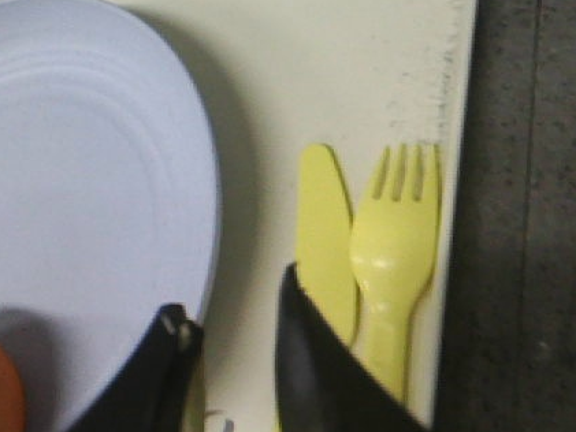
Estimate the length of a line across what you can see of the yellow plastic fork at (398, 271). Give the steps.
Physical size: about 2.3 cm
Edge pixels: (353, 267), (430, 275)
Size in pixels = sqrt((430 - 353)^2 + (275 - 267)^2) = 77 px
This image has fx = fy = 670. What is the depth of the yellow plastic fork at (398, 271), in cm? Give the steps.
Distance = focal length * physical size / size in pixels = 670 * 2.3 / 77 = 20.0 cm
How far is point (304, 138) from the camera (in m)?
0.239
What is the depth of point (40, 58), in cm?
31.2
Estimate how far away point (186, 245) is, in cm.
24.2
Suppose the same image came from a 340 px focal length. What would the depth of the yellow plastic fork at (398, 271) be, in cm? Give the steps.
Distance = focal length * physical size / size in pixels = 340 * 2.3 / 77 = 10.2 cm
